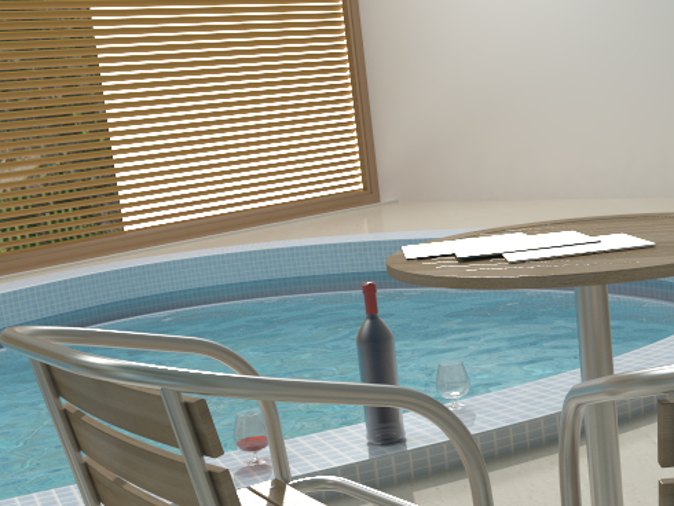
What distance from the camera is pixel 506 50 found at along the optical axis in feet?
33.2

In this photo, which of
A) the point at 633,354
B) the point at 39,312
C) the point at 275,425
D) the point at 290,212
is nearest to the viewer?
the point at 275,425

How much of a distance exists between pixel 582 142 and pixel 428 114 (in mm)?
1648

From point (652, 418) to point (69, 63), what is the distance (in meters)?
7.01

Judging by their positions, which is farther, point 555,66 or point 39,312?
point 555,66

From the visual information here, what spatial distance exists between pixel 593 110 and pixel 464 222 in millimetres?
1492

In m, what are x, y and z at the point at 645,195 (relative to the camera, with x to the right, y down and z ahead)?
(2.40, -0.45, 9.37)

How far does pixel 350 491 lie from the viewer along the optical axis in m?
2.07

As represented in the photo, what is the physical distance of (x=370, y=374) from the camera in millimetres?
3221

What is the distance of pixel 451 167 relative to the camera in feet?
35.3

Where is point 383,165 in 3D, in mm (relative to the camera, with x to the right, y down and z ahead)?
(431, -802, 11355)

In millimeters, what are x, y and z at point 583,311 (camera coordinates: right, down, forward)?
(426, 100, 2075)

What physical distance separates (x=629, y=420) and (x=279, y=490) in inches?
66.9

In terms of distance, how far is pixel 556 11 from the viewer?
970 centimetres

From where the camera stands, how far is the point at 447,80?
1063cm

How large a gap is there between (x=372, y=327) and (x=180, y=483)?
5.58 feet

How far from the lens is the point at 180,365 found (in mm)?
6323

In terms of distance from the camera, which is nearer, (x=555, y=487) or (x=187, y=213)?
(x=555, y=487)

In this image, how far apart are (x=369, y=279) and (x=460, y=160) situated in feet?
9.58

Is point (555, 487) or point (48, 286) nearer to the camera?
point (555, 487)

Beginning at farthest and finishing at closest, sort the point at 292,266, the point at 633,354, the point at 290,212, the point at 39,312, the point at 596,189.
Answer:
the point at 290,212
the point at 596,189
the point at 292,266
the point at 39,312
the point at 633,354

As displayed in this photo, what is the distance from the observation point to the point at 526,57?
9.98 meters

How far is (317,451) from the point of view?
3.27m
